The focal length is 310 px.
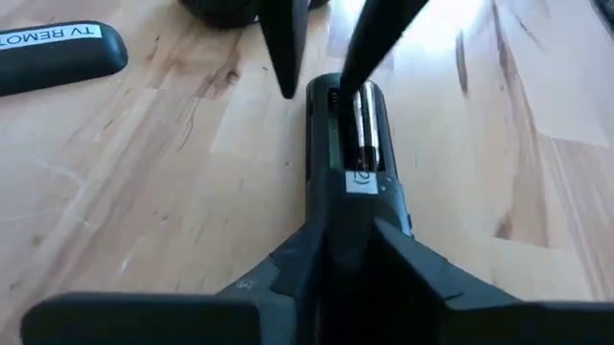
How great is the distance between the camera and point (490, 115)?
0.593ft

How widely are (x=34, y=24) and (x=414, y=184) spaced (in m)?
0.23

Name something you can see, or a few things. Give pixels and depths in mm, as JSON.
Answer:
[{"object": "silver battery", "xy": [365, 123], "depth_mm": 138}, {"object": "remote", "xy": [347, 144], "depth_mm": 135}]

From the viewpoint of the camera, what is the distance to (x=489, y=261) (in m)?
0.13

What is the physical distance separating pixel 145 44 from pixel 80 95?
4.7 cm

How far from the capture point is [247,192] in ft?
0.44

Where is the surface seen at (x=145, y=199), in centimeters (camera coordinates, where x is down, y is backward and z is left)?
(1.0, -12.8, 6.8)

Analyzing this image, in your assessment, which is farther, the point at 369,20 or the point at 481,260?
the point at 481,260

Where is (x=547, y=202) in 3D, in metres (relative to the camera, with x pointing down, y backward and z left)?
(0.014, -0.151, -0.117)

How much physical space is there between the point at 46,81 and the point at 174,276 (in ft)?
0.40

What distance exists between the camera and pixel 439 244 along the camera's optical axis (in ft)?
0.43

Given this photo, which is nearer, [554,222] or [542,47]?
[554,222]

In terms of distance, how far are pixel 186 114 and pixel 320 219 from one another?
0.299 ft

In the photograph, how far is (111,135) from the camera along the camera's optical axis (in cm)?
14.2

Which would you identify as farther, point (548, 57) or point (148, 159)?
point (548, 57)

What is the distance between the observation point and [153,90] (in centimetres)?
15.9

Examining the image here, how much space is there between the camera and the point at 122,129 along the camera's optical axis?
14.4 cm

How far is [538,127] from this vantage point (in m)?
0.18
